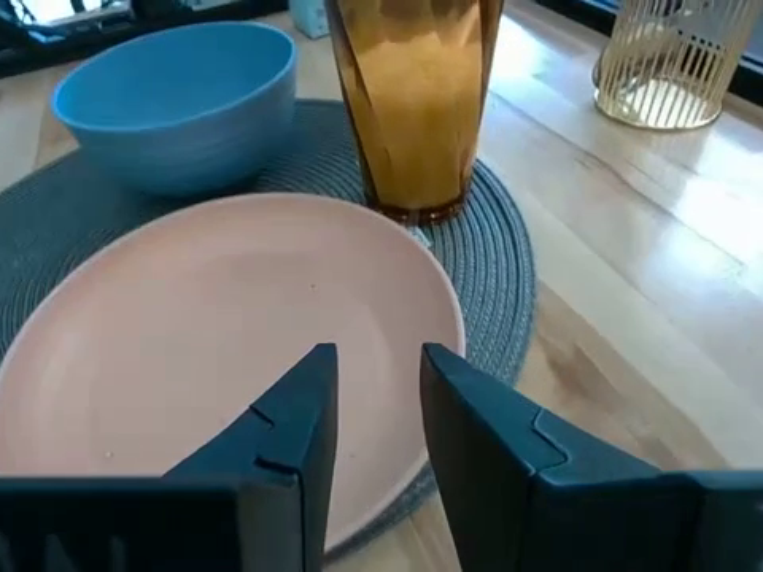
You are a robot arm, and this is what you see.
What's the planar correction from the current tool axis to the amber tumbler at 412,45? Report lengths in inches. right: 0.8 inches / up: 3.0 inches
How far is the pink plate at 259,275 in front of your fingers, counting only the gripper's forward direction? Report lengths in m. 0.167 metres
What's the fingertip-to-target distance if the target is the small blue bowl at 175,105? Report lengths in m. 0.340 metres
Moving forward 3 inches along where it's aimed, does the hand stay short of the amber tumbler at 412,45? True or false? true
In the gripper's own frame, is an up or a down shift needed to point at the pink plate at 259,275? down
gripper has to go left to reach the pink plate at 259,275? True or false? true
